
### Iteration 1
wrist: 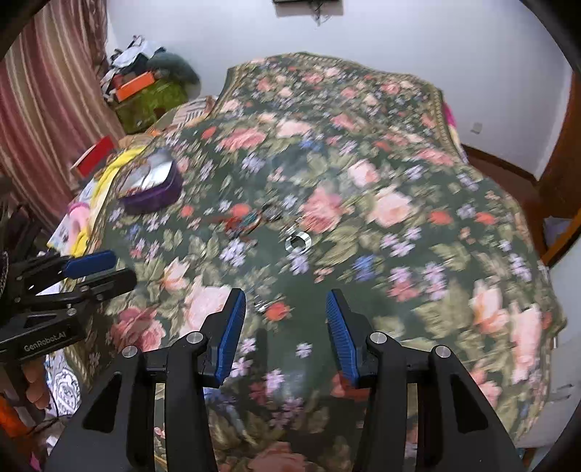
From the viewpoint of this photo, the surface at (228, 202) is 0.25 metres away.
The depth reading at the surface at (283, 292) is 0.18 metres.
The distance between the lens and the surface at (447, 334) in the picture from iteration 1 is 0.09 metres.

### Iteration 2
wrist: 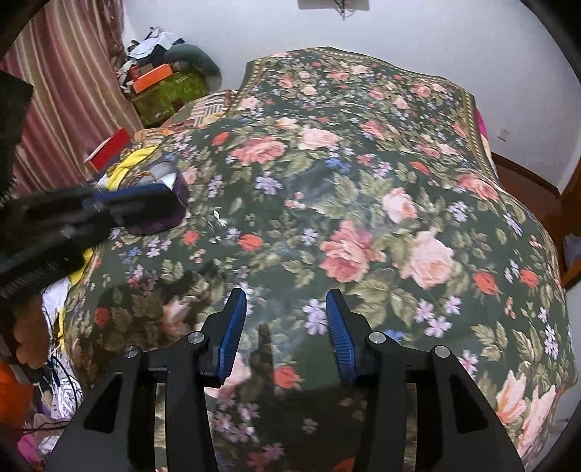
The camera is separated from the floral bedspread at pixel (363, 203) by 0.20 metres.
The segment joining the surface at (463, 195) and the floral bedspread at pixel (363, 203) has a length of 0.10 metres.
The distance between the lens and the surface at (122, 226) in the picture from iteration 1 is 0.24 metres.
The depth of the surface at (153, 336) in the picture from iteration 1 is 0.15 metres.
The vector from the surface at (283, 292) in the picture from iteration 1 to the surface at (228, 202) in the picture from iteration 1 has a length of 0.13 metres.
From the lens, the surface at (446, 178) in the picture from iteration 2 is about 0.20 metres away.
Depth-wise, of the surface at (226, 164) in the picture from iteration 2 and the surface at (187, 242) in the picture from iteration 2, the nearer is the surface at (187, 242) in the picture from iteration 2.
